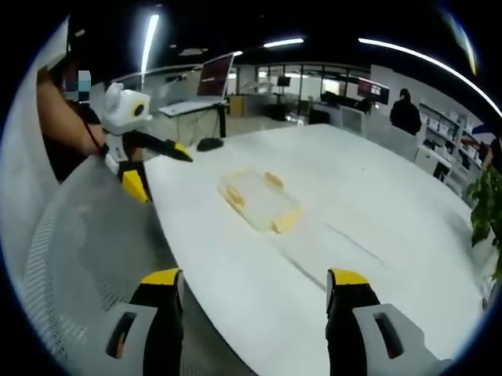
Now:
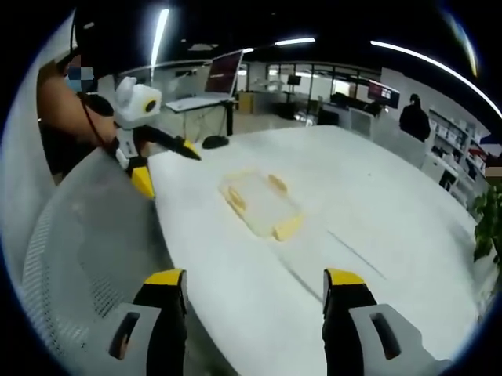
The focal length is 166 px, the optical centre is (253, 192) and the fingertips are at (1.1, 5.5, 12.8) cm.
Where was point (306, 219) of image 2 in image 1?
[303, 213]
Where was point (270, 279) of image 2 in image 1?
[272, 271]
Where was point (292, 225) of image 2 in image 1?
[290, 218]
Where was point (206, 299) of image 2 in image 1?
[210, 294]
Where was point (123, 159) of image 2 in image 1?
[113, 163]
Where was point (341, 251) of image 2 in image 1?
[341, 241]
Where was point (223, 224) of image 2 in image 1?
[223, 221]
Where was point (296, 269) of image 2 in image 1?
[297, 259]
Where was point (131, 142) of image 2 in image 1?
[120, 147]
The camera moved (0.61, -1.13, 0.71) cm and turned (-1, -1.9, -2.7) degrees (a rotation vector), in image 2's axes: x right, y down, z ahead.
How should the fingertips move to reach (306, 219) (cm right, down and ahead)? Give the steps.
Same point in image 1: (303, 213)
Lens distortion: small
Corrected for the turn = (303, 213) rotated by (1, 1.9, 2.7) degrees = (308, 213)
Disparity in y = 213 − 219 = -6 px, too small to triangulate
Depth by eye ≈ 29.4 cm
Right of the camera ≈ 9.8 cm
Down from the camera ≈ 5.0 cm
Offset = (right, down, depth) − fingertips = (9.8, 5.0, 29.4) − (1.1, 5.5, 12.8) = (8.7, -0.5, 16.6) cm
Between the fingers? no
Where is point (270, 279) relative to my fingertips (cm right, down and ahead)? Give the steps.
Same point in image 1: (272, 271)
Lens distortion: too large to triangulate
Depth by eye ≈ 20.1 cm
Right of the camera ≈ 2.3 cm
Down from the camera ≈ 11.7 cm
Offset = (right, down, depth) − fingertips = (2.3, 11.7, 20.1) − (1.1, 5.5, 12.8) = (1.2, 6.2, 7.3) cm
Between the fingers? no
